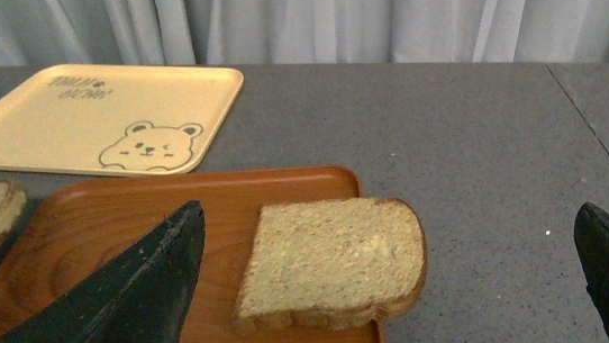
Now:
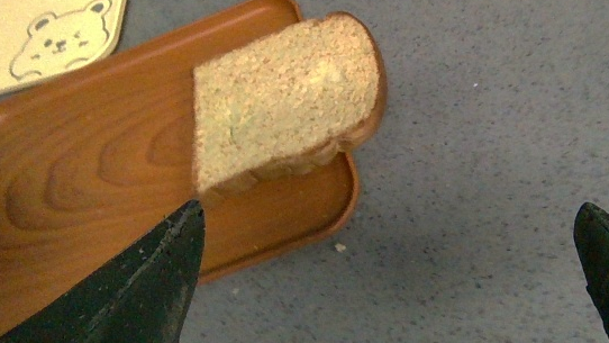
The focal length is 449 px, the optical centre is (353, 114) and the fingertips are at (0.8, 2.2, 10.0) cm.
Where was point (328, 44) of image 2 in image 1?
[384, 223]
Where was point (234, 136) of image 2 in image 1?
[284, 276]
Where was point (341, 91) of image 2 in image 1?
[388, 266]
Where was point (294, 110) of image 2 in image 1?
[344, 270]
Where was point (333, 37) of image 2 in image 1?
[389, 218]
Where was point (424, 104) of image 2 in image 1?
[451, 299]
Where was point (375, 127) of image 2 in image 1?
[411, 307]
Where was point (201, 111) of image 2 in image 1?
[260, 245]
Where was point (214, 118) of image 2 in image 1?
[269, 255]
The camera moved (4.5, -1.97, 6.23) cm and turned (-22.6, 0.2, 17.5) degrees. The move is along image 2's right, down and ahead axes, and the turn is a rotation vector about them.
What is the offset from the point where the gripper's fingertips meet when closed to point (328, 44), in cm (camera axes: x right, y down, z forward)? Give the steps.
Match in image 1: (384, 223)
Lens distortion: small
Corrected for the turn = (384, 223) rotated by (22.6, -0.2, -17.5) degrees = (386, 32)
Shift in x = 386 - 328 = 58 px
Pixels from centre = 386 - 353 = 33 px
Depth = (focal length × move right - pixels from centre × move ahead) / shift = (449 × 4.5 - 33 × 6.23) / 58 = (2020.5 - 205.59) / 58 = 1814.91 / 58 = 31.3 cm
Right of the camera = (x - centre x) × depth / focal length = (328 - 353) × 31.3 / 449 = -1.7 cm
Down from the camera = (y - centre y) × depth / focal length = (44 - 114) × 31.3 / 449 = -4.9 cm
From the fingertips = (right, down, depth) - fingertips = (-1.7, -4.9, 31.3) - (0.8, 2.2, 10.0) = (-2.5, -7.1, 21.3) cm
Would the fingertips close on that exact spot? no
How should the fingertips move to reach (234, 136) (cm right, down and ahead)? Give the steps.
Match in image 1: (284, 276)
Lens distortion: small
Corrected for the turn = (284, 276) rotated by (22.6, -0.2, -17.5) degrees = (310, 107)
Shift in x = 310 - 234 = 76 px
Pixels from centre = 310 - 353 = -43 px
Depth = (focal length × move right - pixels from centre × move ahead) / shift = (449 × 4.5 - (-43) × 6.23) / 76 = (2020.5 - (-267.89)) / 76 = 2288.39 / 76 = 30.1 cm
Right of the camera = (x - centre x) × depth / focal length = (234 - 353) × 30.1 / 449 = -8.0 cm
Down from the camera = (y - centre y) × depth / focal length = (136 - 114) × 30.1 / 449 = 1.5 cm
From the fingertips = (right, down, depth) - fingertips = (-8.0, 1.5, 30.1) - (0.8, 2.2, 10.0) = (-8.8, -0.7, 20.1) cm
Would the fingertips close on that exact spot? no
